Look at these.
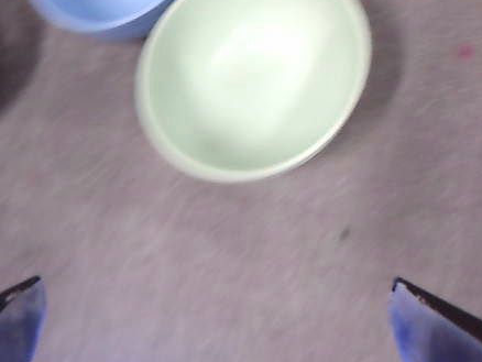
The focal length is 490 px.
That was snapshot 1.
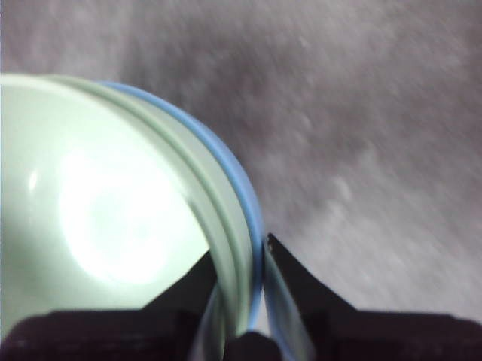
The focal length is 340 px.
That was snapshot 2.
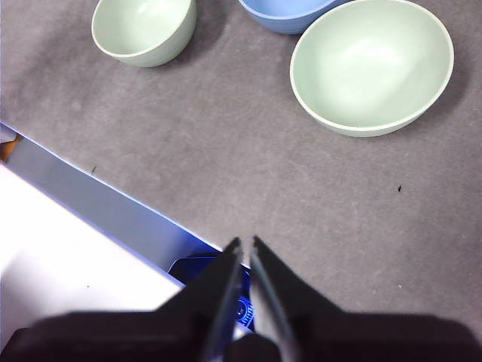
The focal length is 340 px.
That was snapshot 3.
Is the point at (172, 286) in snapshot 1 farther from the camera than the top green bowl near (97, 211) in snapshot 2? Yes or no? Yes
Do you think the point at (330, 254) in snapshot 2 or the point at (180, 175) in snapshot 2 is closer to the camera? The point at (180, 175) in snapshot 2
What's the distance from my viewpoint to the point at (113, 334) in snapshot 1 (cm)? 32.6 centimetres
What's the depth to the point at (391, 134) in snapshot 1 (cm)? 31.6 centimetres
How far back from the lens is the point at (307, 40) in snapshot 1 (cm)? 33.1 centimetres
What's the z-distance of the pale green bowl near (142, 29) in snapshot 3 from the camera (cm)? 45.9 centimetres
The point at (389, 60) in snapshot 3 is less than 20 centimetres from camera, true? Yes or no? No
